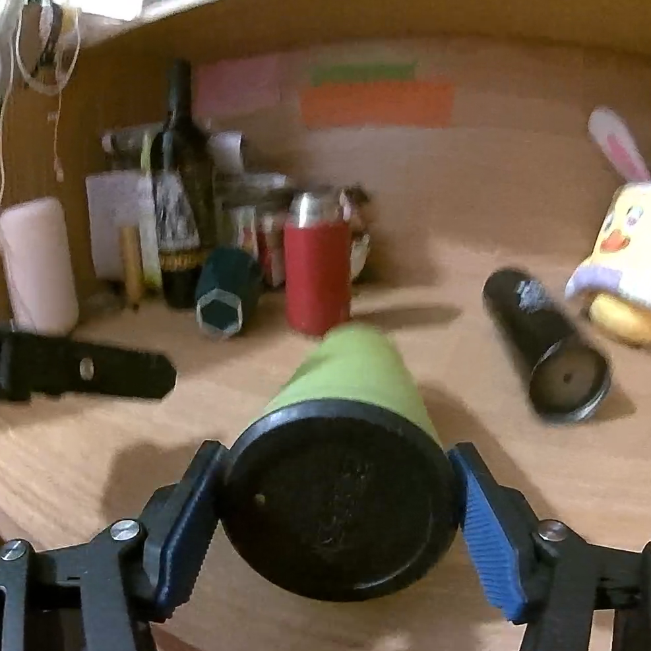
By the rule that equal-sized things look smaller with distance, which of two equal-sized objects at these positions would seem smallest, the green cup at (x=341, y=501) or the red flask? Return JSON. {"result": "the red flask"}
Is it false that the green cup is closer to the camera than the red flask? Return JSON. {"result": "no"}
